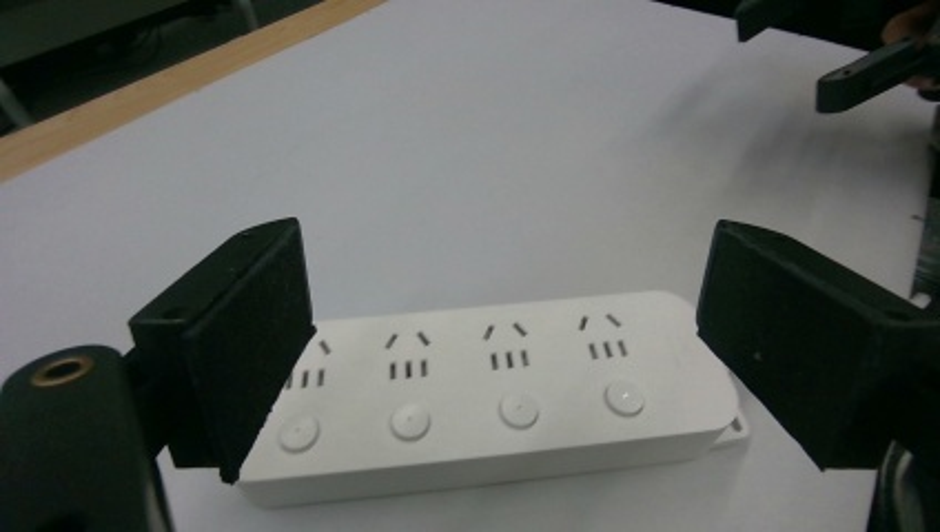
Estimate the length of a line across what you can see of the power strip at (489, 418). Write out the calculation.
Actual size ≈ 7.2 cm
Endpoints: (477, 309), (496, 481)
Size in the image = √((496 − 477)² + (481 − 309)²) = 173 px
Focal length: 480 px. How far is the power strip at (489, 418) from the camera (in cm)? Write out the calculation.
Distance = focal length × actual size / size in the image = 480 × 7.2 / 173 = 20.0 cm
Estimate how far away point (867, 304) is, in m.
0.067
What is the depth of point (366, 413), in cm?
18.7
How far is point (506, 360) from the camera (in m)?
0.203
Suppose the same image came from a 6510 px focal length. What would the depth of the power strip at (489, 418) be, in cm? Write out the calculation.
Distance = focal length × actual size / size in the image = 6510 × 7.2 / 173 = 270.9 cm
